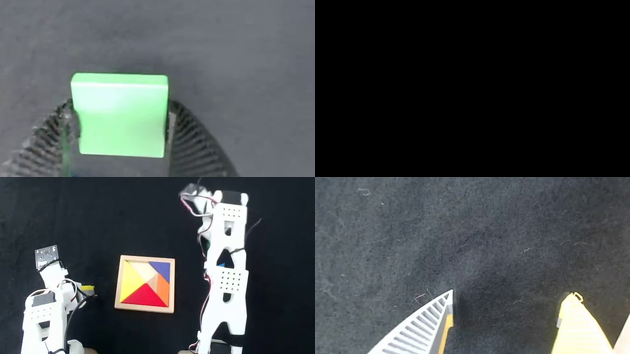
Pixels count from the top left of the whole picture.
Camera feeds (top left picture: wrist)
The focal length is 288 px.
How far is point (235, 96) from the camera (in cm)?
14.4
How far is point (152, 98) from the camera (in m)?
0.12
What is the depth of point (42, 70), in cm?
13.4
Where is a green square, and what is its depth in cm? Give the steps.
Pixel: (120, 115)
Opposite edges: (77, 113), (167, 116)
Size in the image = √((167 - 77)² + (116 - 113)²) = 90 px
True size ≈ 3.8 cm
Depth = focal length · true size / size in the image = 288 · 3.8 / 90 = 12.2 cm
